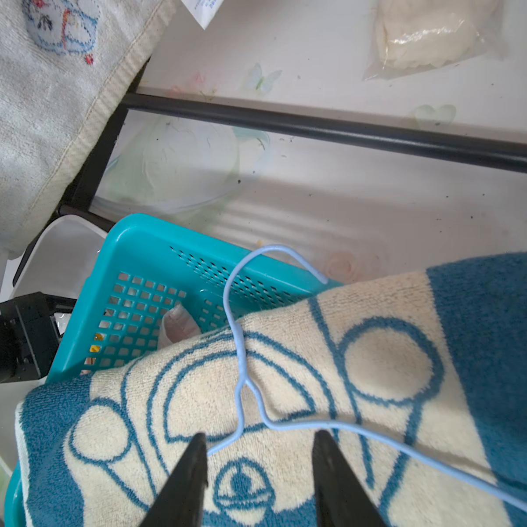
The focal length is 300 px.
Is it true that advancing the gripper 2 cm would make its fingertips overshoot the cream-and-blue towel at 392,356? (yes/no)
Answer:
no
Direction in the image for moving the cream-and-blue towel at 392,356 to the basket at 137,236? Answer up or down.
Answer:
up
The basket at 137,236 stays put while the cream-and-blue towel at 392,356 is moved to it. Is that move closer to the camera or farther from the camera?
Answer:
farther
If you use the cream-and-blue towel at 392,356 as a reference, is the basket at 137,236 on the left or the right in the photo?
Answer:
left
